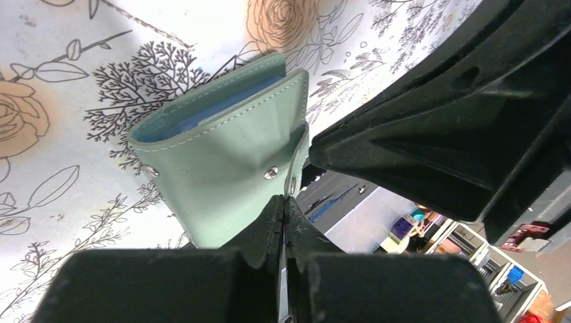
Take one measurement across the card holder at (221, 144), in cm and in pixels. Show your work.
Physical size ≈ 7.9 cm
Edges: (162, 195), (306, 101)
Size in the image = √((306 - 162)² + (195 - 101)²) = 172 px
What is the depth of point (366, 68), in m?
0.190
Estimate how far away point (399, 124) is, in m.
0.112
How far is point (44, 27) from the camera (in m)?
0.074
